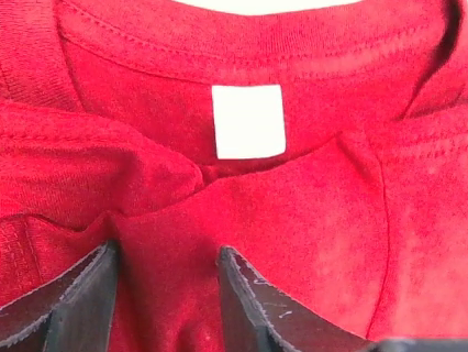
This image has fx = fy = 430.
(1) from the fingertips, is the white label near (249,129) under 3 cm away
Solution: nope
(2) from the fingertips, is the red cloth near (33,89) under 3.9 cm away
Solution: nope
